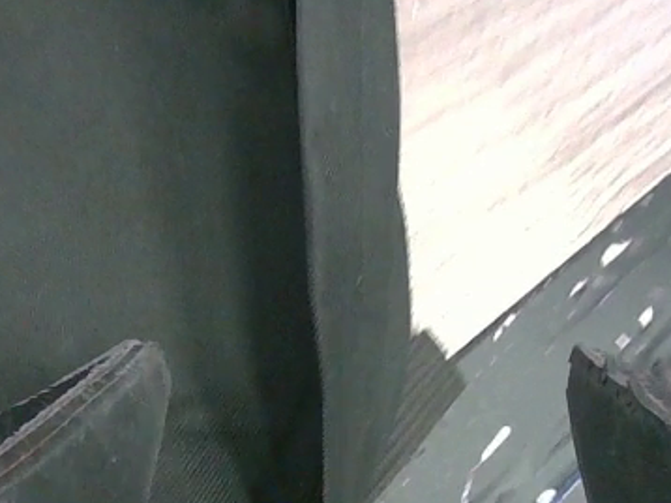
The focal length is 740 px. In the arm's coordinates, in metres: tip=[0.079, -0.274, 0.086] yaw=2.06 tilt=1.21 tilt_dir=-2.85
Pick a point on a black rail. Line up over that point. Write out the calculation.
Black rail: at (608, 323)
Spot straight below the gripper: (257, 405)
Offset right in the image ≈ 0.136 m
Offset up in the image ≈ 0.038 m
Image right, in the arm's axes = (cos(yaw), sin(yaw)) = (cos(2.06), sin(2.06)) = (-0.470, 0.883)
Image up, in the arm's axes = (-sin(yaw), cos(yaw)) = (-0.883, -0.470)
Move = offset right × image right + offset up × image up = 0.136 × (-0.470, 0.883) + 0.038 × (-0.883, -0.470) = (-0.097, 0.102) m
Target = tip + move = (0.079, -0.274) + (-0.097, 0.102) = (-0.018, -0.172) m
Distance to move = √((-0.097)² + 0.102²) = 0.141 m
Lined up already (within 0.02 m)? 0.141 ≥ 0.02, so no
